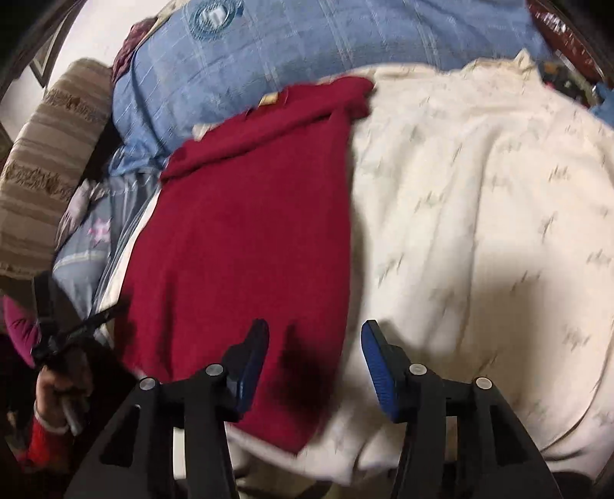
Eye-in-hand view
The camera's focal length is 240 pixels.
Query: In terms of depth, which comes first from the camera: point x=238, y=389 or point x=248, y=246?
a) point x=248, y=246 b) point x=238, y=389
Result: b) point x=238, y=389
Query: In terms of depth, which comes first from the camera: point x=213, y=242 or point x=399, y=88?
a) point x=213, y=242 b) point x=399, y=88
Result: a) point x=213, y=242
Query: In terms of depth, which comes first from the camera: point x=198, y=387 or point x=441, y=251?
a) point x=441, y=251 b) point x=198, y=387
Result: b) point x=198, y=387
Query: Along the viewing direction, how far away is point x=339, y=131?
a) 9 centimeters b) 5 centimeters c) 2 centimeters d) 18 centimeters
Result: d) 18 centimeters
